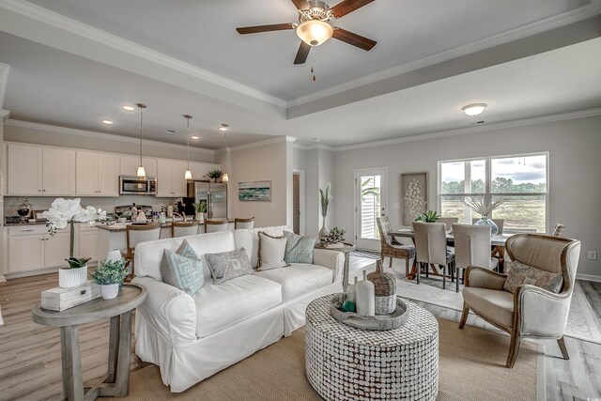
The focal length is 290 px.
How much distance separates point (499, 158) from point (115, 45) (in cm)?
617

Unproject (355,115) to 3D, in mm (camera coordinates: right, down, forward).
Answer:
(895, -1378, 4656)

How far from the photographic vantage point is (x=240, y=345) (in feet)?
7.54

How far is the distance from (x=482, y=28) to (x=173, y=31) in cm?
295

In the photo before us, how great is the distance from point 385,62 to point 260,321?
3.13 m

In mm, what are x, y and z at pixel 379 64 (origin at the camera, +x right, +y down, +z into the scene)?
(949, -1629, 3418)

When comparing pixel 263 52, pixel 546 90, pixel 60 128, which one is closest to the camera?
pixel 263 52

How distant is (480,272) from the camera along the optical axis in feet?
9.40

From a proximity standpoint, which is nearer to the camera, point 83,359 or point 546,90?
point 83,359

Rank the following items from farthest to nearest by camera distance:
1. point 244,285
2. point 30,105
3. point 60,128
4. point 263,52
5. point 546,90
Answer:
point 60,128, point 30,105, point 546,90, point 263,52, point 244,285

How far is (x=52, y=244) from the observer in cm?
518

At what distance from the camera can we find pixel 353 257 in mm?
6359

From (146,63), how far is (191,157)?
15.9 feet

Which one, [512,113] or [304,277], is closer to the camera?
[304,277]

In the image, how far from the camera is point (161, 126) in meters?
5.56

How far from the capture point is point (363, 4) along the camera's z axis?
1.95 metres

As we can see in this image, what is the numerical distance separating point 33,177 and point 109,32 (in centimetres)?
400

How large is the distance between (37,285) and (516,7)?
22.8 feet

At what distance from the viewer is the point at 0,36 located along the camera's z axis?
2.29 m

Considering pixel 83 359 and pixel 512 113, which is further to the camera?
pixel 512 113

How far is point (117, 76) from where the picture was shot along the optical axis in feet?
9.89

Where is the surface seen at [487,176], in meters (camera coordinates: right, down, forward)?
(3.61, -0.47, 5.51)

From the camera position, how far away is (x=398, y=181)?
661 cm
